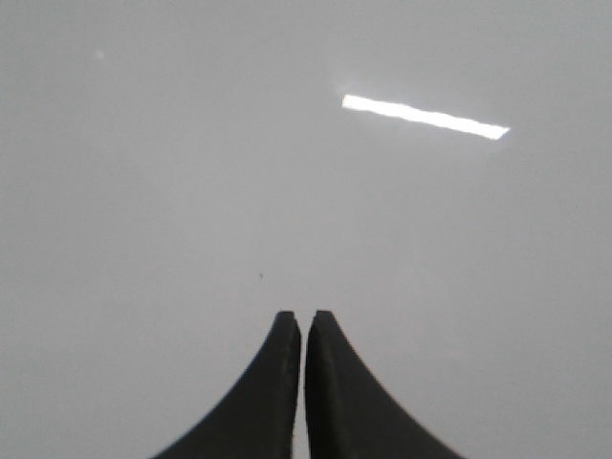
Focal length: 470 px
Q1. From where this photo was taken, how far away is the point at (428, 32)? Tell me briefly.
A1. Somewhere near 33.6cm.

Q2. From where this photo was taken, how far away is the point at (513, 34)? Tell me briefly.
A2. Somewhere near 33.6cm.

Q3. From where this photo was taken, how far away is the point at (484, 163)? Tell me briefly.
A3. Somewhere near 31.8cm.

Q4. From where this photo was taken, how far away is the point at (379, 15)? Tell me briefly.
A4. Somewhere near 33.8cm.

Q5. From where this photo was taken, how far away is the point at (138, 337)? Tell me briefly.
A5. Somewhere near 29.1cm.

Q6. From where this photo was taken, how far away is the point at (501, 206)? Tell me briefly.
A6. Somewhere near 31.4cm.

Q7. What distance separates the point at (138, 337) from the point at (214, 146)? Tell me briefly.
A7. The distance is about 13.0cm.

